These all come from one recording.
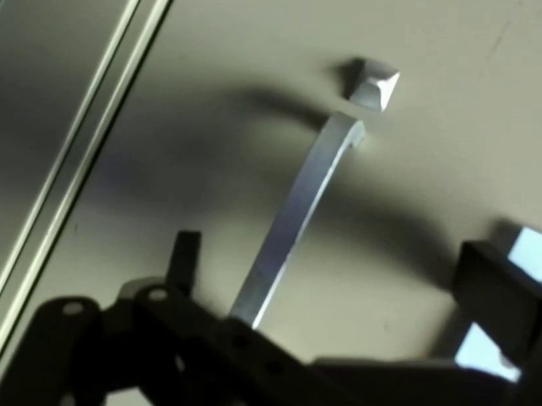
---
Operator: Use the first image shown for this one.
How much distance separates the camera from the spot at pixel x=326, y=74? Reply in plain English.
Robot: Approximately 189 mm.
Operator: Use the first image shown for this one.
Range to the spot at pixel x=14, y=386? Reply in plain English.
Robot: 82 mm, roughly.
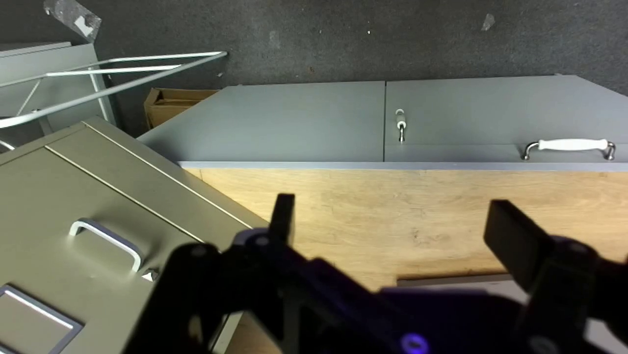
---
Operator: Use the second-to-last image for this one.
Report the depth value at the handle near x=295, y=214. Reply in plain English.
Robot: Approximately 148 mm.
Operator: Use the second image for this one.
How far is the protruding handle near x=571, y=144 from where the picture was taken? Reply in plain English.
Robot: 856 mm or so.
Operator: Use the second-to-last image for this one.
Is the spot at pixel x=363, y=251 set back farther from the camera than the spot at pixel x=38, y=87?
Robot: No
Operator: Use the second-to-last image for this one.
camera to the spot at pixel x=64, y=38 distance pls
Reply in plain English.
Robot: Roughly 218 mm.
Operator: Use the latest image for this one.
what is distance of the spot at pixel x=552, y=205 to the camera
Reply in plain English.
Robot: I'd say 821 mm.
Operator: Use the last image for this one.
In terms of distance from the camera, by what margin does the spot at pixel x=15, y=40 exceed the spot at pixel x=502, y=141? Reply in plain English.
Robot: 1010 mm farther.
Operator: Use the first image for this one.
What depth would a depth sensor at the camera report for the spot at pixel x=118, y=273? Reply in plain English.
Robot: The camera is 202 mm from the spot at pixel x=118, y=273.
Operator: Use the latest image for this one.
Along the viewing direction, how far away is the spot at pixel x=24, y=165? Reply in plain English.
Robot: The depth is 579 mm.
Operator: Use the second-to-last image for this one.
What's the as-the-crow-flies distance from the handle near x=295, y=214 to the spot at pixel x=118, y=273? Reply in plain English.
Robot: ~94 mm
